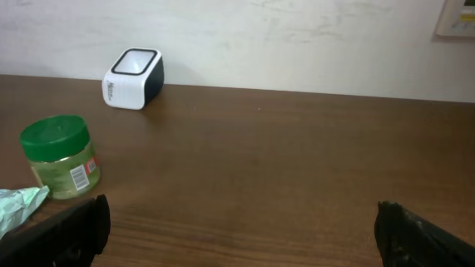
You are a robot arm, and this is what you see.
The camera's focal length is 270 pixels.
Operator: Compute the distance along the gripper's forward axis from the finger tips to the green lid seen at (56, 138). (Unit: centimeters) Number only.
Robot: 18.3
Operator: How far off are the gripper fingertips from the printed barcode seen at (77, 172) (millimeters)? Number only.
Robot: 288
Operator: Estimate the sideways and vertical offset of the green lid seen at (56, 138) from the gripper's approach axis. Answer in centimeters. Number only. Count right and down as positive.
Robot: (-19.7, 7.2)
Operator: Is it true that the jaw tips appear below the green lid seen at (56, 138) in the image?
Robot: yes
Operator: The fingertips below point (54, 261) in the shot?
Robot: no
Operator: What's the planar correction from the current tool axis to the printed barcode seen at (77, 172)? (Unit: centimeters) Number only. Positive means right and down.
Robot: (-18.6, 11.9)
